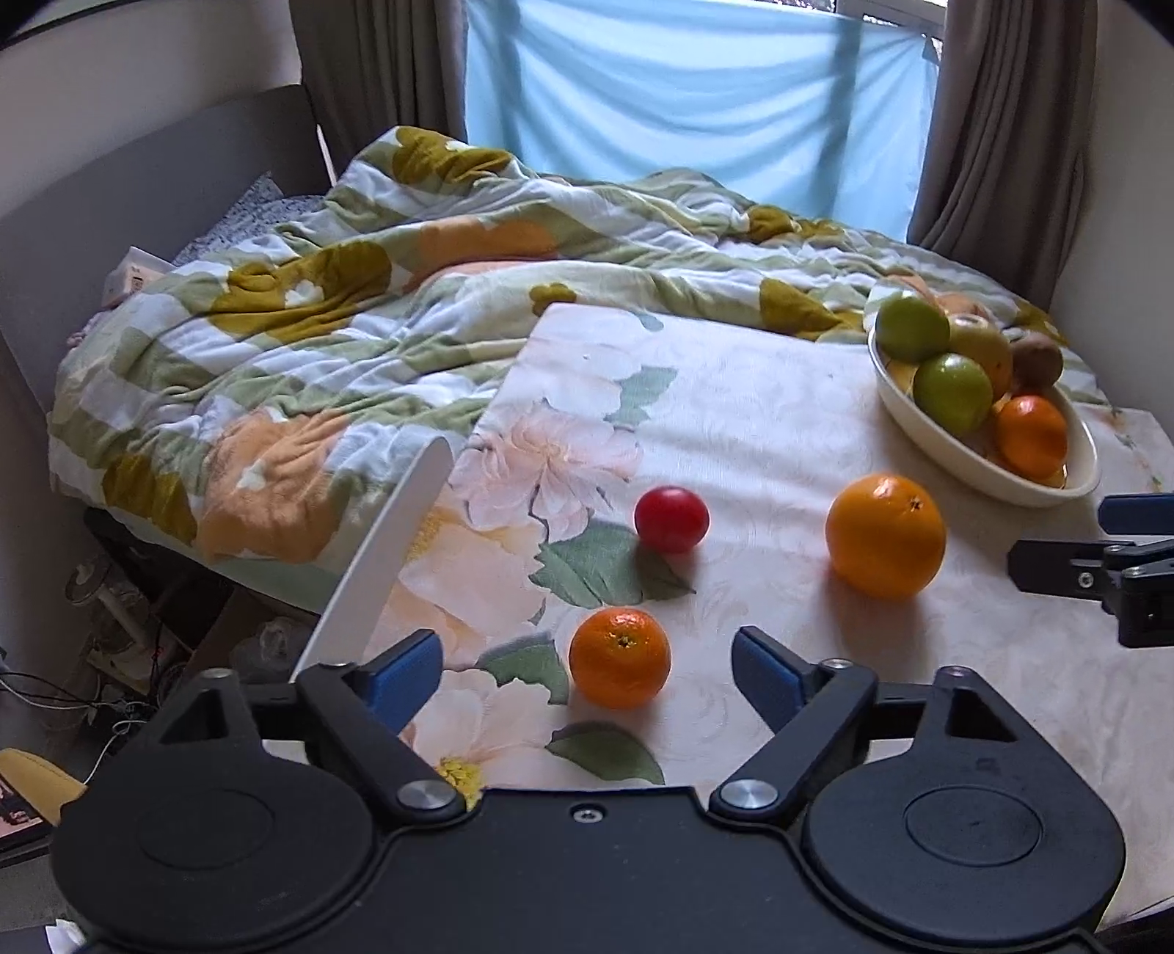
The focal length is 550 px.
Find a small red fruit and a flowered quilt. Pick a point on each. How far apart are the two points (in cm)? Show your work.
Small red fruit: pixel (670, 514), depth ≈ 22.4 cm
Flowered quilt: pixel (250, 409), depth ≈ 59.6 cm
Offset in the image plane ≈ 48.5 cm
Depth offset = 59.6 - 22.4 = 37.2 cm
Distance = √(offset in the image plane² + depth offset²) = √(48.5² + 37.2²) = 61.1 cm
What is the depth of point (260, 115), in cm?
88.4
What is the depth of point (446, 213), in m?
0.822
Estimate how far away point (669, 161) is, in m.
1.235
